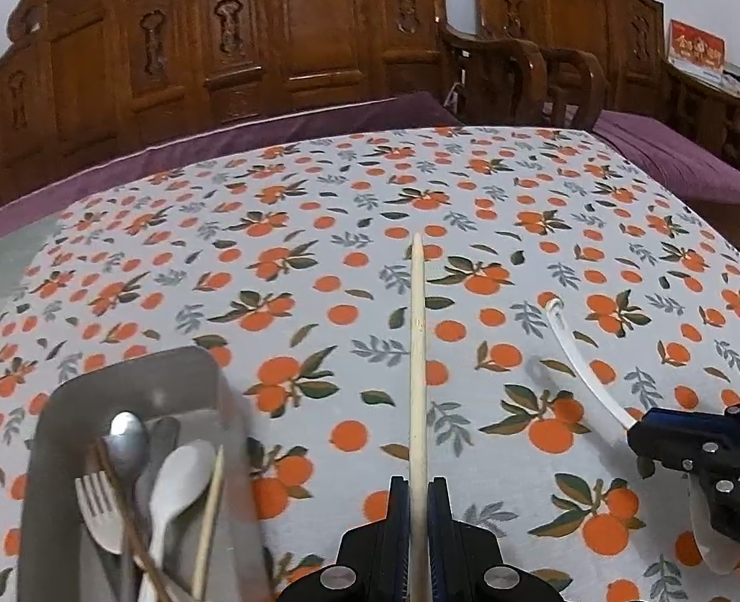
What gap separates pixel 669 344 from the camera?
28.3 cm

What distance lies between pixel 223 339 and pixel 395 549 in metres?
0.253

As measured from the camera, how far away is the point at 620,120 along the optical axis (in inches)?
42.82

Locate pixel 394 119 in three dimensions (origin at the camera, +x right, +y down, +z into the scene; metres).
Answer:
(0.050, -0.450, 1.028)

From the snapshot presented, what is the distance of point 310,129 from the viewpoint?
1.007 meters

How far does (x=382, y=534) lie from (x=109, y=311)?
359 mm

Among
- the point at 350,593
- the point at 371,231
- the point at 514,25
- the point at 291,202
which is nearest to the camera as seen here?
the point at 350,593

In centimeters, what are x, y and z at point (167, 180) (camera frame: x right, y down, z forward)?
(-28.6, -17.9, 56.7)

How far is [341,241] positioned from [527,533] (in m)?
0.288

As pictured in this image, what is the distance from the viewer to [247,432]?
24.7cm

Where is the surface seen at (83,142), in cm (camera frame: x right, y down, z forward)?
(-85.1, -50.8, 106.2)

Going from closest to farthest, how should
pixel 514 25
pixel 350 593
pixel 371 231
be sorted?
pixel 350 593 → pixel 371 231 → pixel 514 25

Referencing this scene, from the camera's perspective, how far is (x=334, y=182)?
19.54 inches

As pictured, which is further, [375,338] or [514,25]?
[514,25]

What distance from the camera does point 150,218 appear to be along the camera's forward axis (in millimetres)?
481

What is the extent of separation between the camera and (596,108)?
0.715 m

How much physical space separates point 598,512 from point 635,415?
7.8 centimetres

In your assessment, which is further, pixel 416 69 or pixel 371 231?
pixel 416 69

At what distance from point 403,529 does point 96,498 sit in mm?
192

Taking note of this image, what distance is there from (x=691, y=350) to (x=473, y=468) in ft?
0.684

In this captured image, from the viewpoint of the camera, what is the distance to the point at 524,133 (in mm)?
637

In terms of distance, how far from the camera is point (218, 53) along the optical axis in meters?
1.049

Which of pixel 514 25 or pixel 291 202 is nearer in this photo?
pixel 291 202
